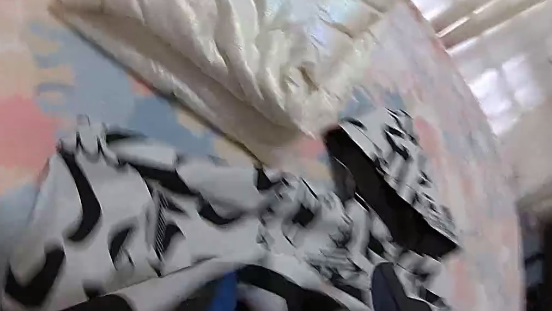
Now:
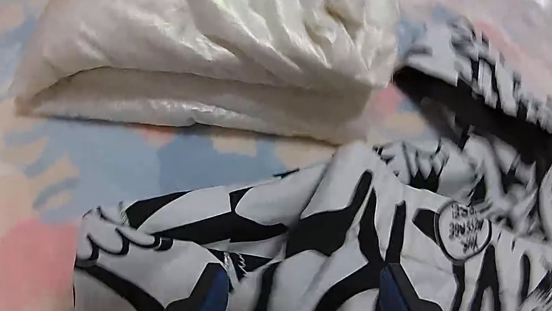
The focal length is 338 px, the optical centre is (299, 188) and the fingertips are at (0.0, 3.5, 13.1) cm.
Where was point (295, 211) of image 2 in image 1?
[212, 188]
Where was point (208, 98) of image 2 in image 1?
[191, 83]
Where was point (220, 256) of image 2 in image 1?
[152, 192]
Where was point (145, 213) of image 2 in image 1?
[115, 138]
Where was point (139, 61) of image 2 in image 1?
[163, 34]
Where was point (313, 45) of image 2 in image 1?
[279, 88]
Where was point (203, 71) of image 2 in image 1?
[200, 64]
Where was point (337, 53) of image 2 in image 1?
[291, 101]
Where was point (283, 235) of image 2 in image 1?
[196, 200]
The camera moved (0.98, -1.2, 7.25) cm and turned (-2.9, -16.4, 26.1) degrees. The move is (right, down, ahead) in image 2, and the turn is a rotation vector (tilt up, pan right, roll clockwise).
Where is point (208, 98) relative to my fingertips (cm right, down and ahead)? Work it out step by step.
Same point in image 1: (191, 83)
Lens distortion: too large to triangulate
Depth by eye: about 19.0 cm
Right of the camera: about -5.4 cm
Down from the camera: about -5.3 cm
Offset = (right, down, depth) - fingertips = (-5.4, -5.3, 19.0) - (0.0, 3.5, 13.1) = (-5.4, -8.8, 5.9) cm
If I closed now, would that point be between the fingertips? no
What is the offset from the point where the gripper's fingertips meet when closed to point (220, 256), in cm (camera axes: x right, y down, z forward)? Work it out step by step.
Same point in image 1: (152, 192)
Lens distortion: too large to triangulate
Depth by eye: about 17.0 cm
Right of the camera = (x - centre x) * depth / focal length = (220 - 299) * 17.0 / 338 = -4.0 cm
Down from the camera = (y - centre y) * depth / focal length = (256 - 188) * 17.0 / 338 = 3.4 cm
Offset = (right, down, depth) - fingertips = (-4.0, 3.4, 17.0) - (0.0, 3.5, 13.1) = (-4.0, -0.1, 3.9) cm
If I closed now, would that point be between the fingertips? no
